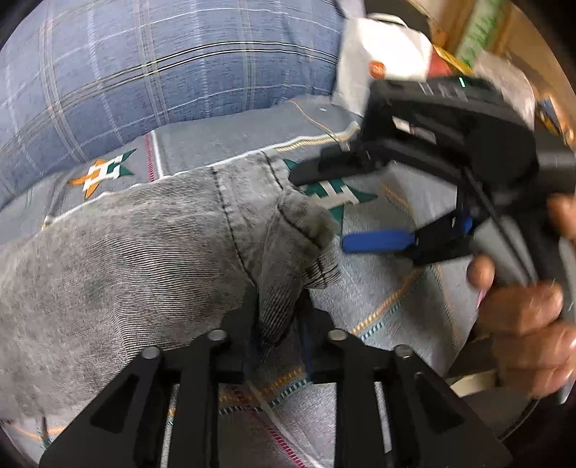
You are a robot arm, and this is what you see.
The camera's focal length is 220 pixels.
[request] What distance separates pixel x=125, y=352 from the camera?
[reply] roughly 10.1 cm
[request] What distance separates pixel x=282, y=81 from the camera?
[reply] roughly 33.3 cm
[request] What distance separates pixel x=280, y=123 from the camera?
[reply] roughly 28.5 cm
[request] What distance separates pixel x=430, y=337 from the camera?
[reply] roughly 15.5 cm
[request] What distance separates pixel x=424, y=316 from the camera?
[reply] roughly 16.5 cm
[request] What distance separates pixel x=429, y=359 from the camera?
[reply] roughly 14.4 cm
